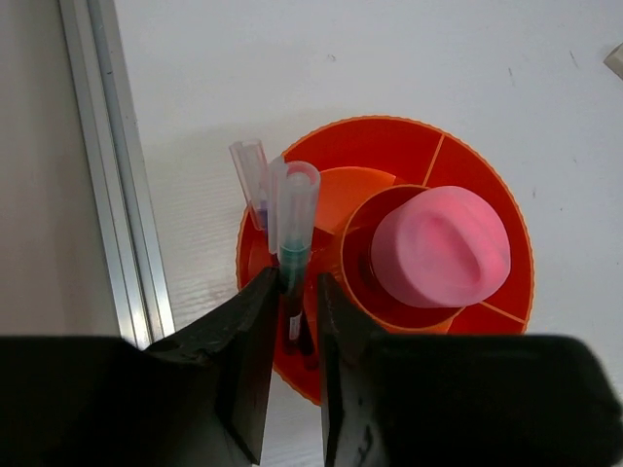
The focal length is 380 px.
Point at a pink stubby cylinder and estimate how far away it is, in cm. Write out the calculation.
Location: (440, 247)
Edges: (370, 248), (509, 245)
Span in pixels = √((509 - 370)² + (248 - 245)²) = 139 px
Actual span ≈ 4.7 cm
Depth = focal length × actual span / span in pixels = 380 × 4.7 / 139 = 12.8 cm
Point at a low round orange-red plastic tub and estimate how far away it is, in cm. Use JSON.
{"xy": [389, 131], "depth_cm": 20.5}
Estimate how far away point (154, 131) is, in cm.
27.6
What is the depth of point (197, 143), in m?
0.28
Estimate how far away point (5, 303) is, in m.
0.24
